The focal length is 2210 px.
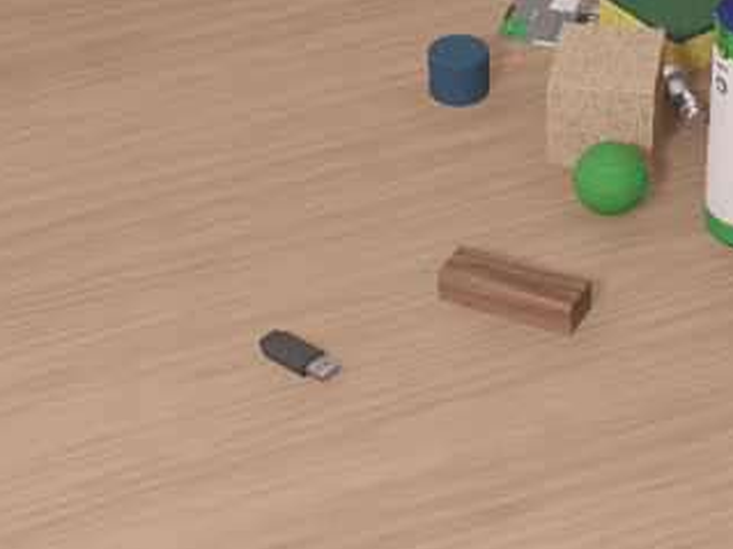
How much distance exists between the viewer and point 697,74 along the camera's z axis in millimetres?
1287

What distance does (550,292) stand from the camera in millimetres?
1099

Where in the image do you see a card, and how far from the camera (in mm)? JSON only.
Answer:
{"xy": [550, 5], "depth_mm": 1356}

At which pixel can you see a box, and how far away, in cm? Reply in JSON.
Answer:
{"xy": [605, 90], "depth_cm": 118.4}

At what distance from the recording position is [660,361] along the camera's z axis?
1081 millimetres

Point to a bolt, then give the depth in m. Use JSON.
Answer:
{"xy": [683, 95], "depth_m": 1.244}

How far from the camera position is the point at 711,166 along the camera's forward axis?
1136mm

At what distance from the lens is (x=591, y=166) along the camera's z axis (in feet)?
3.80

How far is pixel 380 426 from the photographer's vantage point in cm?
105.4

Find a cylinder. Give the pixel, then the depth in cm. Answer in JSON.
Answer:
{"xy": [458, 70], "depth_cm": 125.7}

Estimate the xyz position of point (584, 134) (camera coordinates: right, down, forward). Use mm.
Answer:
(119, -76, 1203)

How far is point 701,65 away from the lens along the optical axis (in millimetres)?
1290

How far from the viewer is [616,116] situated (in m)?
1.19

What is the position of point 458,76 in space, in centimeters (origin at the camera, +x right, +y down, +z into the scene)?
(5.2, -11.2, 125.9)
